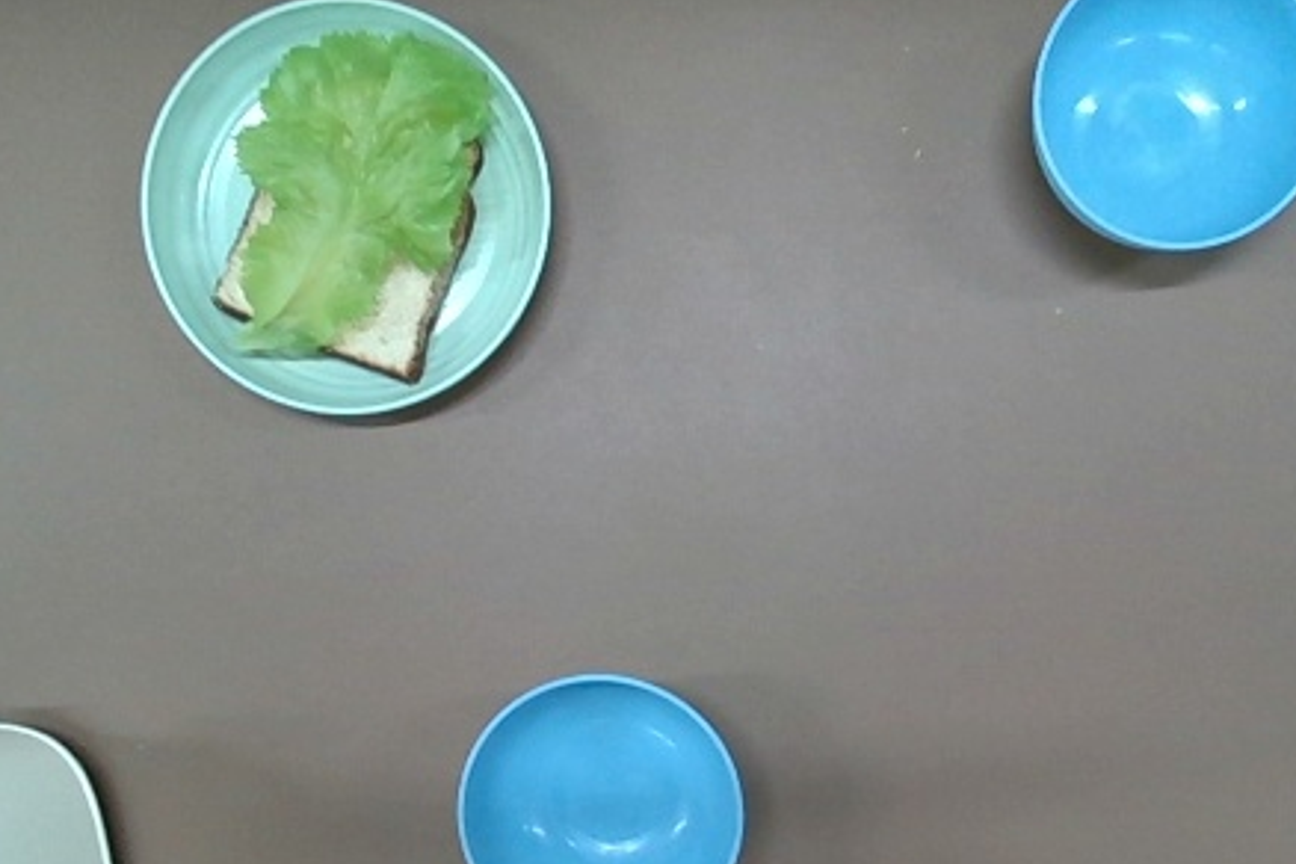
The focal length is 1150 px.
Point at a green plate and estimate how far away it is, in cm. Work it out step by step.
Location: (199, 193)
Edge pixels: (143, 205), (548, 205)
Apparent size = 548 − 143 = 405 px
True size ≈ 19.7 cm
Distance = focal length × true size / apparent size = 1150 × 19.7 / 405 = 55.9 cm
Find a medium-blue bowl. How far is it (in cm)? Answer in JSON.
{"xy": [1185, 72], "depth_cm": 54.7}
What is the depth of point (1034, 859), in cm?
58.9
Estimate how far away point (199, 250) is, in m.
0.56
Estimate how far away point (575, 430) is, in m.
0.58
